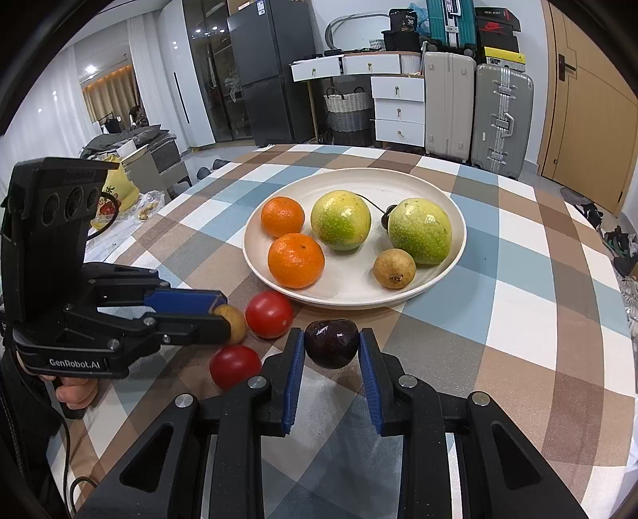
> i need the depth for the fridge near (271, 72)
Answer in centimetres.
Approximately 140.2 centimetres
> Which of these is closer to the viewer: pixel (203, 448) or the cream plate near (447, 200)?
Pixel (203, 448)
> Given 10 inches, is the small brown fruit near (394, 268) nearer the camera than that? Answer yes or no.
Yes
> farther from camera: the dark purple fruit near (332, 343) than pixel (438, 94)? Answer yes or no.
No
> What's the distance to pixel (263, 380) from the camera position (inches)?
Approximately 3.1 inches
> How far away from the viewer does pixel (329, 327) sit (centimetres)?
Approximately 11.7 centimetres
